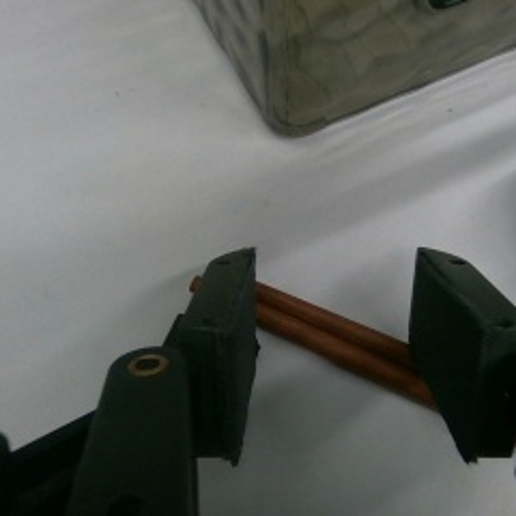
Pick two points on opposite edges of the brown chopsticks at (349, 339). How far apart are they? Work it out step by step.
Physical size ≈ 1.1 cm
Edge pixels: (338, 364), (357, 322)
Apparent size = √((357 - 338)² + (364 - 322)²) = 46 px
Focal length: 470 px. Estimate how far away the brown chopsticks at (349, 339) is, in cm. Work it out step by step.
Distance = focal length × physical size / apparent size = 470 × 1.1 / 46 = 11.2 cm
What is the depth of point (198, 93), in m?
0.141
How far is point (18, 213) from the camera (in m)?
0.126
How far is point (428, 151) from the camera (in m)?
0.136
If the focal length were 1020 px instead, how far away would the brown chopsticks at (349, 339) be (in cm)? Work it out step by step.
Distance = focal length × physical size / apparent size = 1020 × 1.1 / 46 = 24.4 cm
